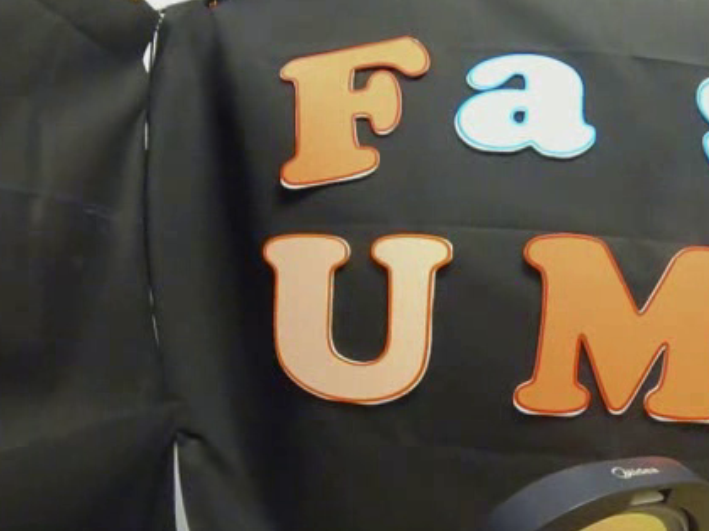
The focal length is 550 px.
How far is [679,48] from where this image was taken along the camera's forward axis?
790 millimetres

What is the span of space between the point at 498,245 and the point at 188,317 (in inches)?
22.47

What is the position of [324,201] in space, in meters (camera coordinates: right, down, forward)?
(-0.051, -0.125, 0.911)

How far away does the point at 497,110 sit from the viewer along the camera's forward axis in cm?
85.9

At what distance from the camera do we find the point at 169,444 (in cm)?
93.8

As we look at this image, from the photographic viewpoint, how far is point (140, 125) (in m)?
0.999

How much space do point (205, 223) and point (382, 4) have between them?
590 mm

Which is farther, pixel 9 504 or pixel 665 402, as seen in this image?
pixel 665 402

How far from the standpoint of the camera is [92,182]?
845 millimetres

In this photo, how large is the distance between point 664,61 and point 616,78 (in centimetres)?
11.0

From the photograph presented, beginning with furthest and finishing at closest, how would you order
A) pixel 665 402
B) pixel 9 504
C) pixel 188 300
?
pixel 188 300 > pixel 665 402 > pixel 9 504

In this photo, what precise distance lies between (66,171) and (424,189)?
0.586m

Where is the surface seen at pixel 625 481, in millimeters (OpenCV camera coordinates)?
(165, 144, 272)

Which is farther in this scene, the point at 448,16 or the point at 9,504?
the point at 448,16

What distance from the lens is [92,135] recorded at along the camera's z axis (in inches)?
33.43

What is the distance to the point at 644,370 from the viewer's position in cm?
72.5

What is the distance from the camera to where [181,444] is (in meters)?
0.952

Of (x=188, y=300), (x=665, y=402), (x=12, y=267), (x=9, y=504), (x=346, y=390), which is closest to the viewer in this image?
(x=9, y=504)

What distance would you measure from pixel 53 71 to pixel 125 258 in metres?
0.410

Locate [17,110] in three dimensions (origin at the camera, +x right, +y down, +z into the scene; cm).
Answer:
(-50.4, -28.9, 66.8)

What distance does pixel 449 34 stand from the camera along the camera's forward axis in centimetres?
90.5

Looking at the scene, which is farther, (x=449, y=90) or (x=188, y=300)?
(x=188, y=300)

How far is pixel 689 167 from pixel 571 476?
0.713 metres
